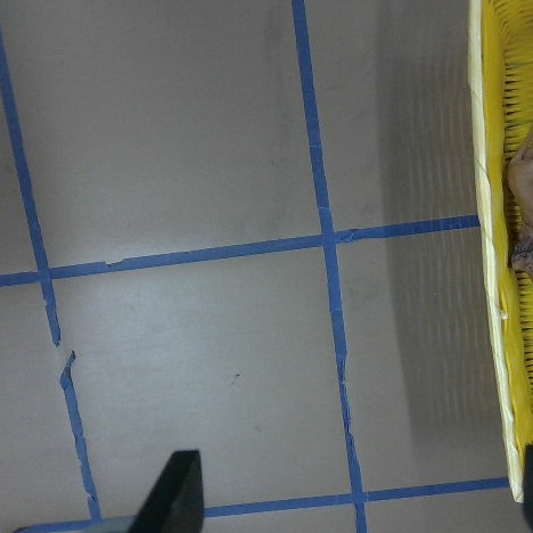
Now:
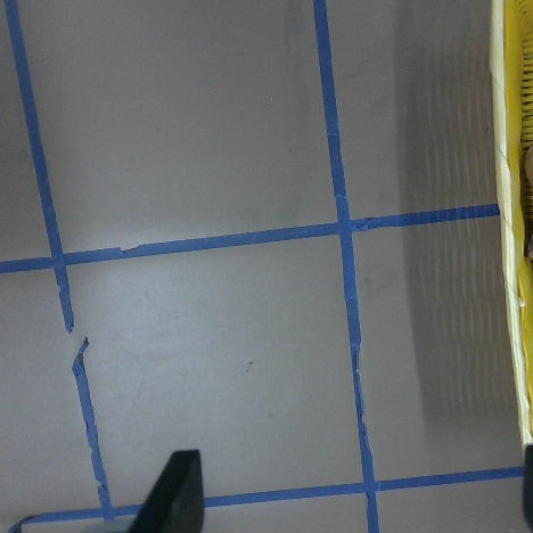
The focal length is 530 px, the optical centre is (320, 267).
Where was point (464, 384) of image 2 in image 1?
[450, 394]
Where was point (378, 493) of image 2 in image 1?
[367, 504]
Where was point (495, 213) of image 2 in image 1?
[476, 224]
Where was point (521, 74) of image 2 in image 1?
[502, 84]
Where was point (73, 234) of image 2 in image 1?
[58, 248]
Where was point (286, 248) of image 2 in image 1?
[270, 261]
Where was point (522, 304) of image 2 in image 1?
[504, 316]
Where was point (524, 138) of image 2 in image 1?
[507, 148]
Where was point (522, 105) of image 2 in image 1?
[504, 115]
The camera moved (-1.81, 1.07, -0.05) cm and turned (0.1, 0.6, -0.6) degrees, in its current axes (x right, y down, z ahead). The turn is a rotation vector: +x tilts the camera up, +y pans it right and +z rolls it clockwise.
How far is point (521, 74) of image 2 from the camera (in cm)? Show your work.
Same point in image 1: (502, 84)
Lens distortion: small
With the camera's turn undone = (502, 84) rotated by (-0.1, -0.6, 0.6) degrees = (498, 88)
Shift in x = 498 - 521 = -23 px
Pixels from centre = 498 - 320 = 178 px
Depth = (focal length × move right - pixels from centre × move ahead) / shift = (530 × (-1.81) - 178 × (-0.05)) / (-23) = (-959.3 - (-8.9)) / (-23) = -950.4 / (-23) = 41.3 cm
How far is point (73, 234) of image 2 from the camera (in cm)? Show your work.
Same point in image 1: (58, 248)
Lens distortion: small
With the camera's turn undone = (58, 248) rotated by (-0.1, -0.6, 0.6) degrees = (51, 246)
Shift in x = 51 - 73 = -22 px
Pixels from centre = 51 - 320 = -269 px
Depth = (focal length × move right - pixels from centre × move ahead) / shift = (530 × (-1.81) - (-269) × (-0.05)) / (-22) = (-959.3 - 13.45) / (-22) = -972.75 / (-22) = 44.2 cm
